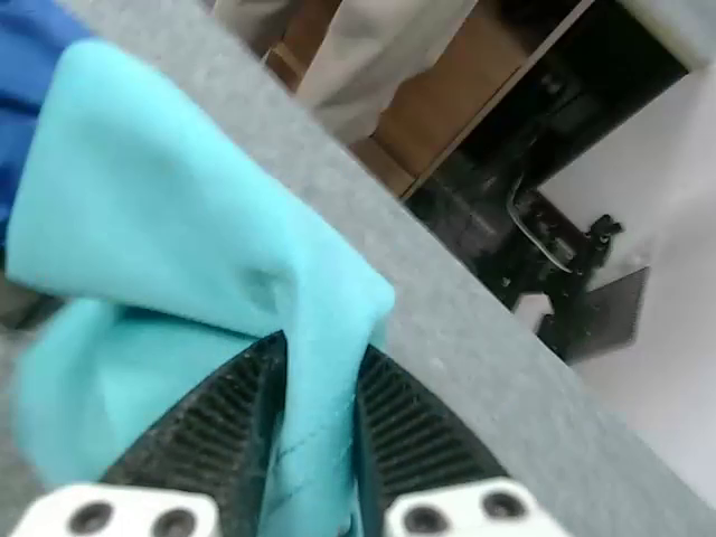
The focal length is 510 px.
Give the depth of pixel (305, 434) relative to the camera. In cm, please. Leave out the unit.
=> 11.4
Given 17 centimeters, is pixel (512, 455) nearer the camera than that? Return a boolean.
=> False
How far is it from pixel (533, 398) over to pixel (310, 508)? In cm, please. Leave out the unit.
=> 37.3
